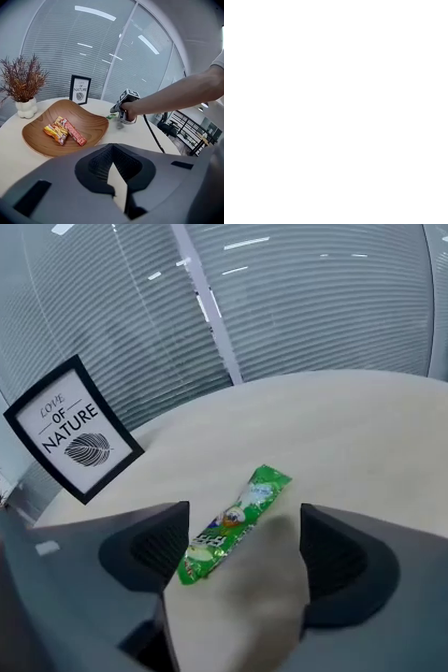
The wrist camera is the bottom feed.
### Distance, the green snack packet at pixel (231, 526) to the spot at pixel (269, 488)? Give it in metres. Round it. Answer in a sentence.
The straight-line distance between the green snack packet at pixel (231, 526) and the spot at pixel (269, 488) is 0.04 m.

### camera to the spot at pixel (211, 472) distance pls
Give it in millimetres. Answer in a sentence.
The camera is separated from the spot at pixel (211, 472) by 191 mm.

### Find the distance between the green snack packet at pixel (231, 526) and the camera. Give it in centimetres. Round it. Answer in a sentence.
The distance from the camera to the green snack packet at pixel (231, 526) is 11 cm.

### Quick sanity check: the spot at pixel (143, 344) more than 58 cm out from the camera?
No.

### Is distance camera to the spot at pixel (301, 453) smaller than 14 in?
Yes.

